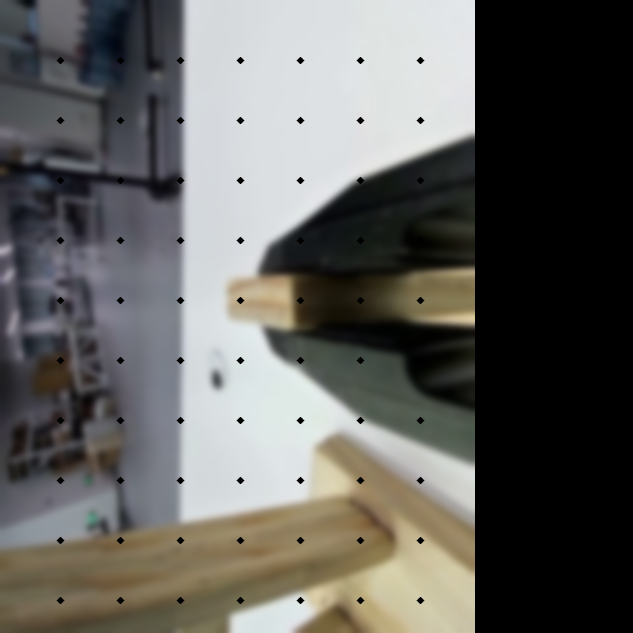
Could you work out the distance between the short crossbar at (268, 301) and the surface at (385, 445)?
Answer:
About 16.6 cm.
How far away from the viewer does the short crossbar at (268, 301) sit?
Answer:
About 7.5 cm.
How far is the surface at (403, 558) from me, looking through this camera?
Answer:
About 16.1 cm.
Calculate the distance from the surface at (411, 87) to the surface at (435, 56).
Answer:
About 1.6 cm.
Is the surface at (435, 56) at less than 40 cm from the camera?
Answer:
Yes.
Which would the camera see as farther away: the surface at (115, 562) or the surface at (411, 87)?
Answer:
The surface at (411, 87).
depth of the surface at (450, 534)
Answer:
About 15.1 cm.
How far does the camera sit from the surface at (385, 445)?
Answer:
About 19.0 cm.
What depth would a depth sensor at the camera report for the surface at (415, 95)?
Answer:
About 16.3 cm.
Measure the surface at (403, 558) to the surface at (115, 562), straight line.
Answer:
About 14.7 cm.
